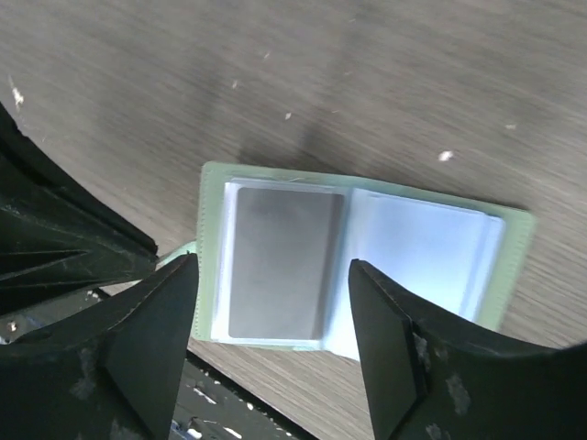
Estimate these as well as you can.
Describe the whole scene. A camera looks down on a scuffed, grey-brown wooden surface where a small pale green holder lies open, with a dark grey panel on one side and a whitish one on the other. Two black gripper fingers reach in from the bottom, and another dark object comes in from the left.
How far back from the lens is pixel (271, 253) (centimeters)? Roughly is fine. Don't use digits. Twenty centimetres.
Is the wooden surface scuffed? Yes, it has several pale chips and marks.
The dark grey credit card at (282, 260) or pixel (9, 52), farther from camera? Pixel (9, 52).
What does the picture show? A small open holder with a pale green border and a grey panel lies on a worn wooden surface, with black gripper fingers in front of it.
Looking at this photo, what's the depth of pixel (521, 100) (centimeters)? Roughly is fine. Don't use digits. Eighteen centimetres.
